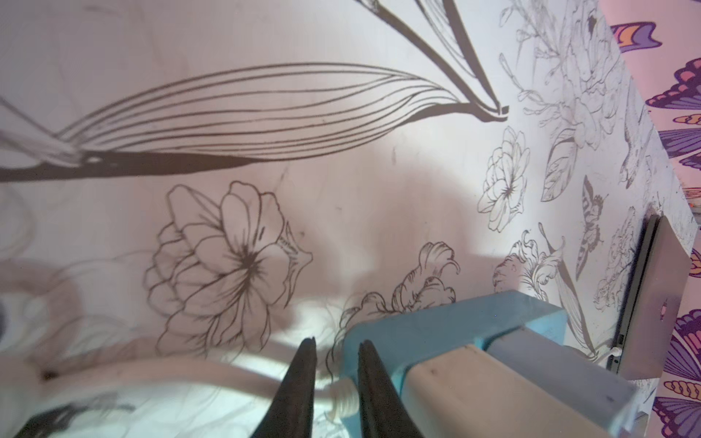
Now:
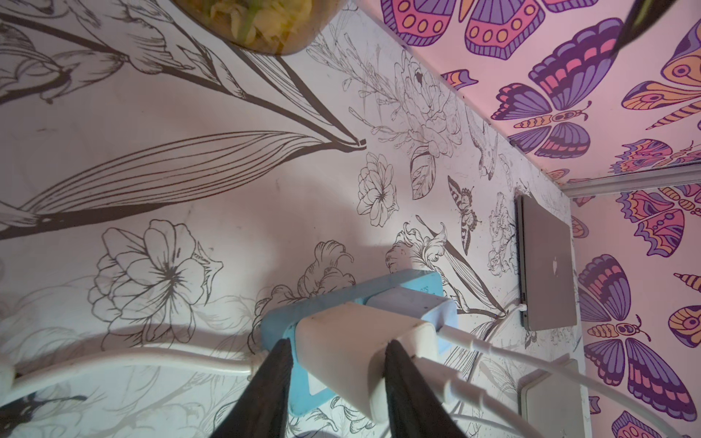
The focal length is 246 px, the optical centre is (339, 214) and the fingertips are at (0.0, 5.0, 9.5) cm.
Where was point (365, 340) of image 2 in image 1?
out of view
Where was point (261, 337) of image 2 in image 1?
[342, 355]
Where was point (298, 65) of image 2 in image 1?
out of view
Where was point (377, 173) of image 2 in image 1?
[510, 158]
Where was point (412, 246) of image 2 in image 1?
[525, 262]
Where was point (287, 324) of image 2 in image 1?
[394, 365]
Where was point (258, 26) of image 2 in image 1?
out of view
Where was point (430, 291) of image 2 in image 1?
[552, 336]
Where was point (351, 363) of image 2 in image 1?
out of view
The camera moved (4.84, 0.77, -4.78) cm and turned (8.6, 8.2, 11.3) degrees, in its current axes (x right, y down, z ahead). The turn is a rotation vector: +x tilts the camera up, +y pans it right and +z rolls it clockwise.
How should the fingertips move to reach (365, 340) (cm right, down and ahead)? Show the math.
Match in image 1: out of view, so can't triangulate
Estimated depth ≈ 10.4 cm
Right of the camera ≈ 1.1 cm
Down from the camera ≈ 5.0 cm
Offset = (right, down, depth) - fingertips = (1.1, 5.0, 10.4) - (0.0, 5.0, 9.5) = (1.1, 0.0, 0.9) cm
If I closed now, would that point be between the fingertips? maybe
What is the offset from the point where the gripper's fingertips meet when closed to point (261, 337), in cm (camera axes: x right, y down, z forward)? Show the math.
Match in image 1: (342, 355)
Lens distortion: small
Corrected for the turn = (342, 355) rotated by (-8.6, -8.2, -11.3) degrees = (340, 409)
Shift in x = 340 - 261 = 79 px
Pixels from centre = 340 - 339 = 1 px
Depth = (focal length * move right - pixels from centre * move ahead) / shift = (246 * 4.84 - 1 * (-4.78)) / 79 = (1190.64 - (-4.78)) / 79 = 1195.42 / 79 = 15.1 cm
Right of the camera ≈ -4.7 cm
Down from the camera ≈ 7.1 cm
Offset = (right, down, depth) - fingertips = (-4.7, 7.1, 15.1) - (0.0, 5.0, 9.5) = (-4.7, 2.1, 5.6) cm
If I closed now, would that point be between the fingertips? no
